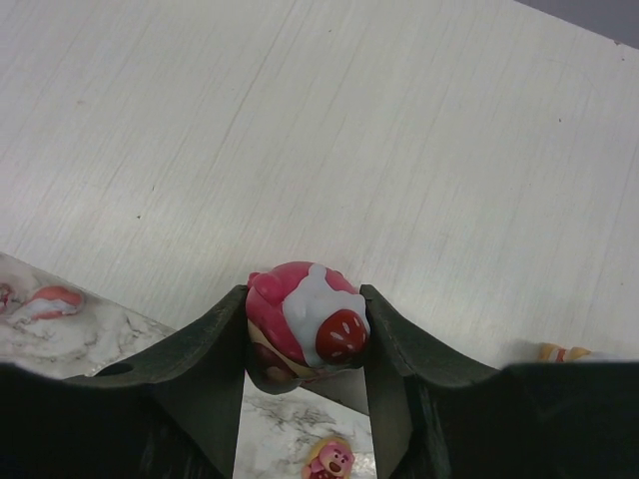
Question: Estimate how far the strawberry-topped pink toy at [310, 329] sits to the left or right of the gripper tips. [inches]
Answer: Right 0.1 inches

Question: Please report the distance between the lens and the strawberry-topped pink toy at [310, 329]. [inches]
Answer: About 4.2 inches

